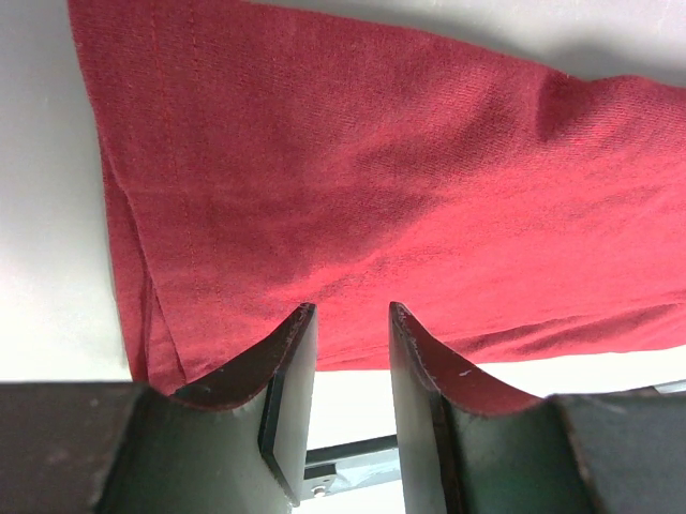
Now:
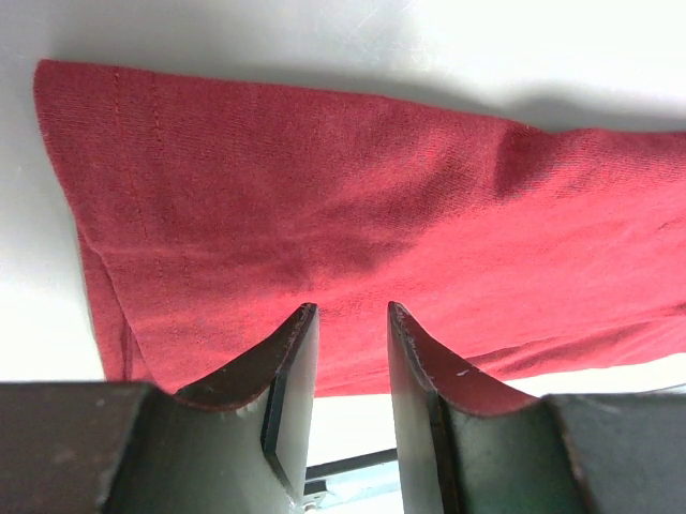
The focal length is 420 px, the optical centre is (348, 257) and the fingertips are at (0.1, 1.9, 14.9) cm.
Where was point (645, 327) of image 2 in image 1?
[668, 309]
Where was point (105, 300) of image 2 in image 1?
[127, 251]
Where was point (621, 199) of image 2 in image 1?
[663, 155]
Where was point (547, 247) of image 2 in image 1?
[578, 213]
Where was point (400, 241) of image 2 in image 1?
[435, 194]
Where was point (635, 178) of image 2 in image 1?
[680, 130]
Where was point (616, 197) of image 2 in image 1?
[659, 152]
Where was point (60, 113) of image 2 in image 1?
[95, 22]
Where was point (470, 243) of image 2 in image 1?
[503, 202]
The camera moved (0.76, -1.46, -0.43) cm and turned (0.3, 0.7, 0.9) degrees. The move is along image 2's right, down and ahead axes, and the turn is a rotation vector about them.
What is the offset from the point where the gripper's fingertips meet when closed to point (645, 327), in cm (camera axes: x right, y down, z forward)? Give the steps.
In image 1: (668, 309)
Lens distortion: small
Without the rotation = (668, 309) rotated by (-0.3, -0.7, -0.9) degrees = (661, 306)
Disparity in y = 306 − 327 = -21 px
Pixels from centre = 306 − 257 = 49 px
Depth = (focal length × move down − pixels from centre × move ahead) ÷ disparity = (420 × (-1.46) − 49 × (-0.43)) ÷ (-21) = (-613.2 − (-21.07)) ÷ (-21) = -592.13 ÷ (-21) = 28.2 cm
Right of the camera ≈ 20.3 cm
Down from the camera ≈ 4.7 cm
Offset = (right, down, depth) − fingertips = (20.3, 4.7, 28.2) − (0.1, 1.9, 14.9) = (20.2, 2.8, 13.3) cm
If I closed now, would that point be between the fingertips? no
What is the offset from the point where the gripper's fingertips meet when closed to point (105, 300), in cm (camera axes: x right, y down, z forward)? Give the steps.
In image 1: (127, 251)
Lens distortion: small
Without the rotation = (127, 251) rotated by (-0.3, -0.7, -0.9) degrees = (120, 257)
Disparity in y = 257 − 300 = -43 px
Pixels from centre = 257 − 257 = 0 px
Depth = (focal length × move down − pixels from centre × move ahead) ÷ disparity = (420 × (-1.46) − 0 × (-0.43)) ÷ (-43) = (-613.2 − 0) ÷ (-43) = -613.2 ÷ (-43) = 14.3 cm
Right of the camera = (x − centre x) × depth ÷ focal length = (105 − 348) × 14.3 ÷ 420 = -8.3 cm
Down from the camera = (y − centre y) × depth ÷ focal length = (300 − 257) × 14.3 ÷ 420 = 1.5 cm
Offset = (right, down, depth) − fingertips = (-8.3, 1.5, 14.3) − (0.1, 1.9, 14.9) = (-8.4, -0.4, -0.6) cm
If I closed now, would that point be between the fingertips? no
